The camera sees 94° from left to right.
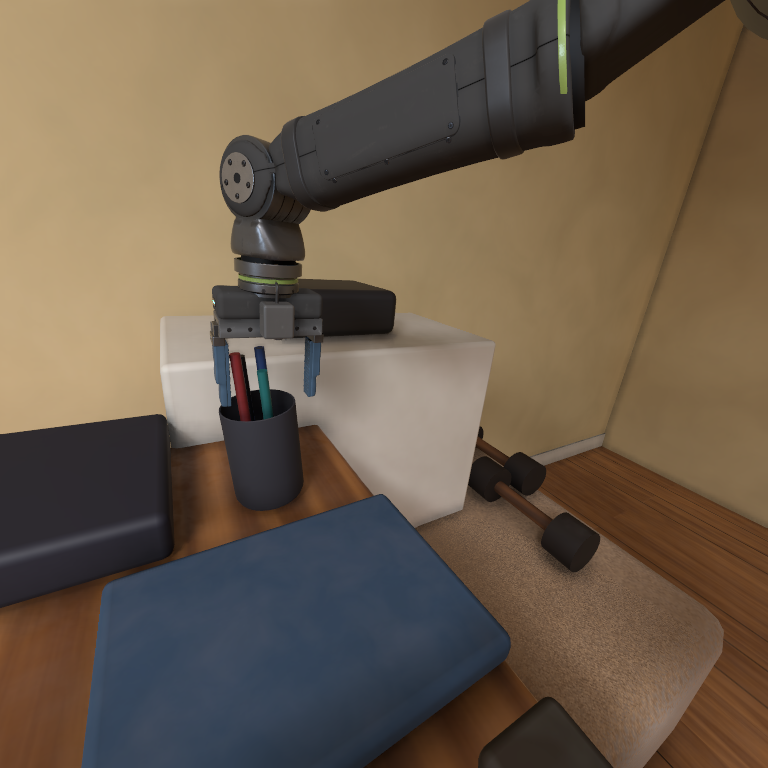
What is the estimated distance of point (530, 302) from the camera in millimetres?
1528

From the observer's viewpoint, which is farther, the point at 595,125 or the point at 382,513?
the point at 595,125

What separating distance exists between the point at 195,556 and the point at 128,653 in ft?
0.298

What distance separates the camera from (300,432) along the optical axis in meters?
0.658

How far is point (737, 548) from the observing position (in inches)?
61.22

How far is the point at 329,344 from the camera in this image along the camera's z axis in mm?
712

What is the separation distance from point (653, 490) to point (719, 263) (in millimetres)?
1180

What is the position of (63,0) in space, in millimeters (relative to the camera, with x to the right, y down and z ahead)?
(-570, -682, 638)

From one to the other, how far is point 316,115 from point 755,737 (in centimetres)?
163.1

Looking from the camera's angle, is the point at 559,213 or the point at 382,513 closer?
the point at 382,513

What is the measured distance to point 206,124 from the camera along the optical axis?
795 mm

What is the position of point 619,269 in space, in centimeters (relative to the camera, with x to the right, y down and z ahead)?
(115.9, -56.4, 176.7)

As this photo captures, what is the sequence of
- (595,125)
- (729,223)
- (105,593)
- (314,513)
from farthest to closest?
(729,223) → (595,125) → (314,513) → (105,593)

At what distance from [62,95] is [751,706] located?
2.176m

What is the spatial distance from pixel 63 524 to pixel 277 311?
0.285 metres

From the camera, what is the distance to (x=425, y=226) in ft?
3.783

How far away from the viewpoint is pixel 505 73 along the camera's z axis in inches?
8.52

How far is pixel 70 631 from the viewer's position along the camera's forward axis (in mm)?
308

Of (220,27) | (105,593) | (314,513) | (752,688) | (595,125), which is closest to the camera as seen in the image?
(105,593)

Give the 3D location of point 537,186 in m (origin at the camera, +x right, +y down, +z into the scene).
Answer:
(0.567, -0.729, 1.325)

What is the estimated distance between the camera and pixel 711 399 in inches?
71.84

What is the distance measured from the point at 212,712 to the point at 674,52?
233.3cm

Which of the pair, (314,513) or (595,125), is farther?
(595,125)
